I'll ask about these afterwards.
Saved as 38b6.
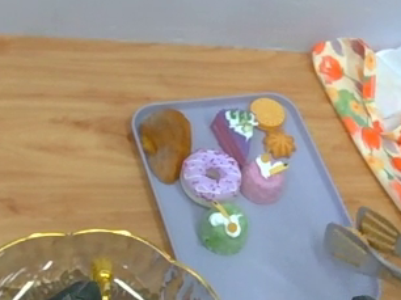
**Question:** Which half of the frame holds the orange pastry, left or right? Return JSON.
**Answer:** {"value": "right"}

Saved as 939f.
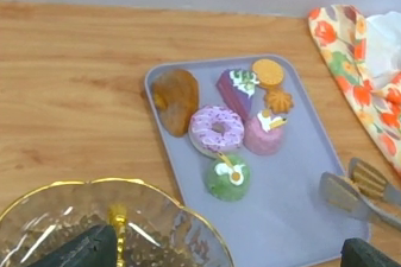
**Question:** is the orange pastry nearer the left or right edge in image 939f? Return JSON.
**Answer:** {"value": "right"}

